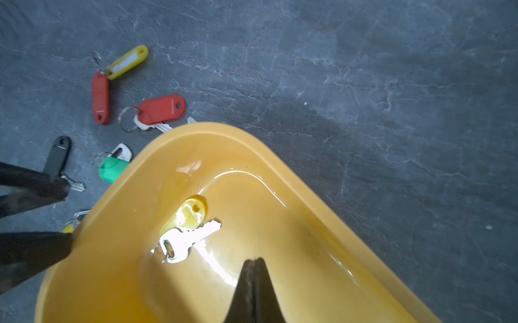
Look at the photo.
If you push the red-tagged key located at (159, 110) sideways from its right side, as seen from the camera, does it move away from the gripper or toward the gripper?
Answer: away from the gripper
Taking the top-left corner as the origin, which would have the maximum y pixel coordinate, the yellow tag located at (132, 58) or the red-tagged key located at (159, 110)?
Answer: the red-tagged key
To keep clear of the red-tagged key located at (159, 110), which way should the gripper head, right or left, from the camera's view?
Answer: right
